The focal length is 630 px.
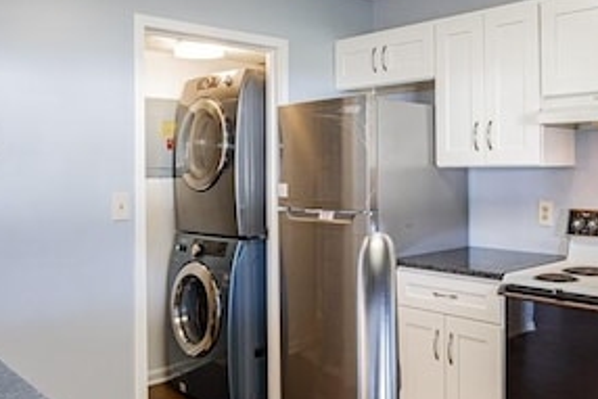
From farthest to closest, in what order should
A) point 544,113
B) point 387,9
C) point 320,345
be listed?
1. point 387,9
2. point 320,345
3. point 544,113

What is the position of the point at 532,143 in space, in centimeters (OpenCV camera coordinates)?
(105, -25, 272)

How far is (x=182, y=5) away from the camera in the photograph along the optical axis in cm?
310

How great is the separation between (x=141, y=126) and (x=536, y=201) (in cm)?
193

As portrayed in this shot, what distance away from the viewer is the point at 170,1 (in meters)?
3.06

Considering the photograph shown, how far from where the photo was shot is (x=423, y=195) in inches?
124

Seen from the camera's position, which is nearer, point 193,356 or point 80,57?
point 80,57

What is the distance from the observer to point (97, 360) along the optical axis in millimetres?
2880

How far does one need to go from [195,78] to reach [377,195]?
6.12ft

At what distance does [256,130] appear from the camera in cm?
352

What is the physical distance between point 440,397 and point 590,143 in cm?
138

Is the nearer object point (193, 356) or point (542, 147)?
point (542, 147)

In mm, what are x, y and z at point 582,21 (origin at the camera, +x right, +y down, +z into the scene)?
(1197, -751, 2520)

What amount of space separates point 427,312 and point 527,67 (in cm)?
119

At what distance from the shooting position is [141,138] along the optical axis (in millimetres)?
2976

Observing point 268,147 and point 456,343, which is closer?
point 456,343

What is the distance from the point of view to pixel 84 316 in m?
2.85

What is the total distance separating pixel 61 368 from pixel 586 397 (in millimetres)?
2081

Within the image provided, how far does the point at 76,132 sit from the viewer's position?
111 inches

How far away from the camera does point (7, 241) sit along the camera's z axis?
267 cm

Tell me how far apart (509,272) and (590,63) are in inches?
37.0

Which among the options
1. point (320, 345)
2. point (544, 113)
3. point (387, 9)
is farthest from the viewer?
point (387, 9)

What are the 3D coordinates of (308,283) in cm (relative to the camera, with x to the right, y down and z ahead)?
(6, 42, 324)
